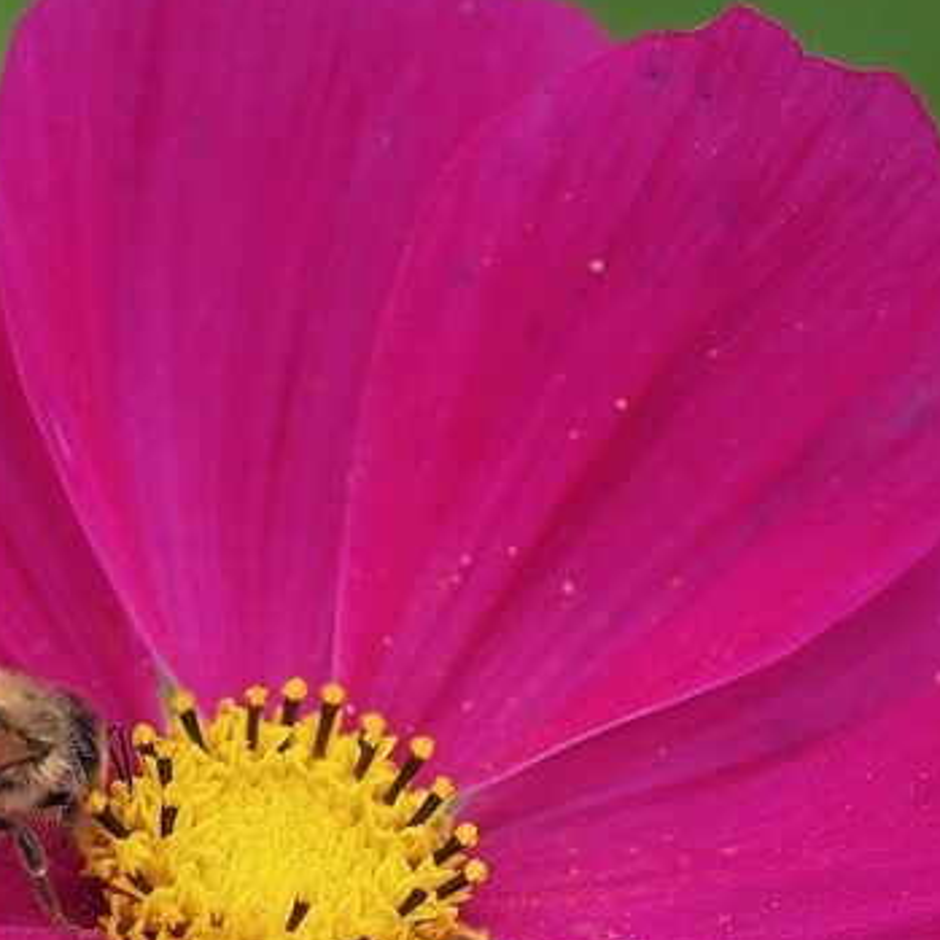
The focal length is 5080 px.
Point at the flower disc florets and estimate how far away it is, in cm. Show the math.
Pixel: (284, 855)
Edge pixels: (90, 809), (467, 898)
Span in the image = √((467 - 90)² + (898 - 809)²) = 387 px
Physical span ≈ 1.4 cm
Depth = focal length · physical span / span in the image = 5080 · 1.4 / 387 = 18.4 cm
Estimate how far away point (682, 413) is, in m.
0.189
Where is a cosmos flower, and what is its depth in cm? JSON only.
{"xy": [356, 666], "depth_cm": 19.3}
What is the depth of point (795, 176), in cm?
18.5
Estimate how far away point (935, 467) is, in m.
0.184
